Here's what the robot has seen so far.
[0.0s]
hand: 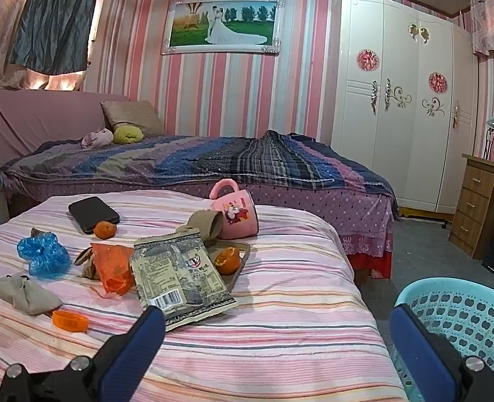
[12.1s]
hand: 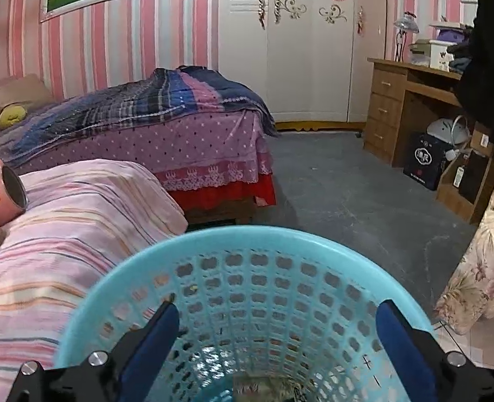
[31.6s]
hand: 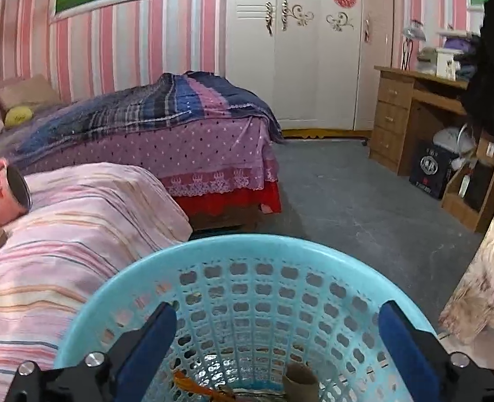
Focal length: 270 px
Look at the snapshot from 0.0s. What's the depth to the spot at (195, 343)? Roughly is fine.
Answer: Around 0.2m.
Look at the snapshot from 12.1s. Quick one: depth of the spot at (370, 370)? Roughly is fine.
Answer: About 0.2m.
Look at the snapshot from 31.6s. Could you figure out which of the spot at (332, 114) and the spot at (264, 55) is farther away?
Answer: The farther one is the spot at (332, 114).
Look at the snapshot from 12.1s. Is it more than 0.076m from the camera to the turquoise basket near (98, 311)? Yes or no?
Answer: yes
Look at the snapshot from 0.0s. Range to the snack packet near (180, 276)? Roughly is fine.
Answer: It's roughly 0.3m from the lens.
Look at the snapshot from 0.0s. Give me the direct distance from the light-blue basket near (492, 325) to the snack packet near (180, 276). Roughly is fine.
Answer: Around 0.5m, point to point.
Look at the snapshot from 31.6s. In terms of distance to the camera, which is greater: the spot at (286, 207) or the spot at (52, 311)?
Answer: The spot at (286, 207) is deeper.
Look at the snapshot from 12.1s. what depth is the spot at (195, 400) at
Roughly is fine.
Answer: Maybe 0.3m.
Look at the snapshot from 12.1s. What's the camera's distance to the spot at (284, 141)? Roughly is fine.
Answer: 2.1m, roughly.
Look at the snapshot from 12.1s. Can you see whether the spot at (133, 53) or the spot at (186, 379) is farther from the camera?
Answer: I think the spot at (133, 53).
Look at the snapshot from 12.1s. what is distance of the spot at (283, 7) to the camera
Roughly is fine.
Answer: Depth: 1.8m.
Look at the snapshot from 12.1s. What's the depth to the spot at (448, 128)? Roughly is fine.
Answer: About 1.4m.
